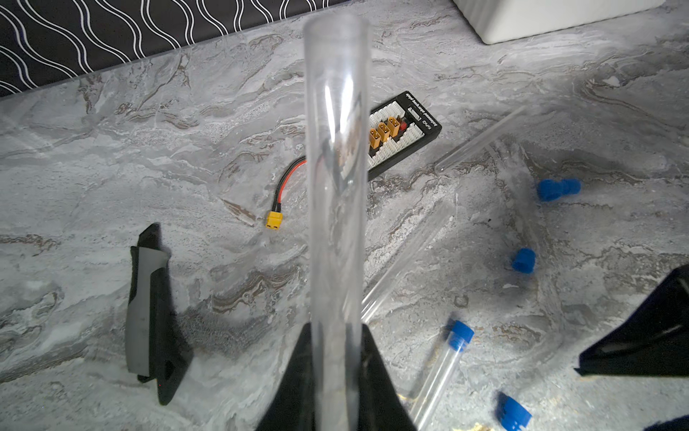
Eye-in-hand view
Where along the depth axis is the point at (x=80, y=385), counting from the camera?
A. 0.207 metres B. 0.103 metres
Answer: A
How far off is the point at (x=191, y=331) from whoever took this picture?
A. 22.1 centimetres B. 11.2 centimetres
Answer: A
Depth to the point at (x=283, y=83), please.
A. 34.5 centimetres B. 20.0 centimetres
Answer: A
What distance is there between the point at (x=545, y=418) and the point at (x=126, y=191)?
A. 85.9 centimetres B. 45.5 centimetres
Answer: B
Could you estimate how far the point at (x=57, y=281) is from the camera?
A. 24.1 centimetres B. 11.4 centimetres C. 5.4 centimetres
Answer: A
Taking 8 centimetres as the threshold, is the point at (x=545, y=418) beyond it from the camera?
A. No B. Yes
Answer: B
